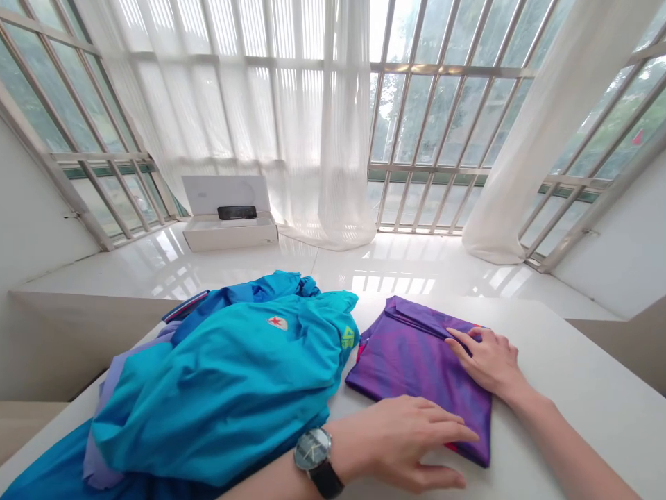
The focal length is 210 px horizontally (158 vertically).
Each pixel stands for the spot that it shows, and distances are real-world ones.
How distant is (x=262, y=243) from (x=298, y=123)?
0.661 m

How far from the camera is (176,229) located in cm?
136.7

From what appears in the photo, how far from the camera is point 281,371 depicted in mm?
286

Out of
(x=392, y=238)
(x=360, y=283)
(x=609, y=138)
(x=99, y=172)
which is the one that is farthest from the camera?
(x=360, y=283)

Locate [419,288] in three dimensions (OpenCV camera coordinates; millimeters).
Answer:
(585, 339, 1421)

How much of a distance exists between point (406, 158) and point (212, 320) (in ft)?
3.388

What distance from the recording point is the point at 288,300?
1.525 feet

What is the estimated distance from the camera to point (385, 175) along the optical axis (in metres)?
0.993

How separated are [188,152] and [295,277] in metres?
0.946

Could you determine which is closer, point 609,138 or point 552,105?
point 609,138

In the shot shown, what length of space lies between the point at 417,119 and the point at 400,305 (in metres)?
0.977

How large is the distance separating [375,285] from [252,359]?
4.131 feet

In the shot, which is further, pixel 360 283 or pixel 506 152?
pixel 360 283

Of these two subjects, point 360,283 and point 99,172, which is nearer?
point 99,172

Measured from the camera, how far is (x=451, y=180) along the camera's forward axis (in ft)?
3.230

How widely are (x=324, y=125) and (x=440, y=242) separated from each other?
92.8 centimetres

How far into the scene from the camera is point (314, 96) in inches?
30.64

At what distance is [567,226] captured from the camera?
74.4cm

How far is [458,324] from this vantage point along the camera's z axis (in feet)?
1.539

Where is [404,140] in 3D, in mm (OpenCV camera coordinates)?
(310, -615, 904)

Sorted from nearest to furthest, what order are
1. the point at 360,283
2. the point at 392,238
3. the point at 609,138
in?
1. the point at 609,138
2. the point at 392,238
3. the point at 360,283

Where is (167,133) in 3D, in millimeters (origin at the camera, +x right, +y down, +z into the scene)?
(-683, -636, 908)

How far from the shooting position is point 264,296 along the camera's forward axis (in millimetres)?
463
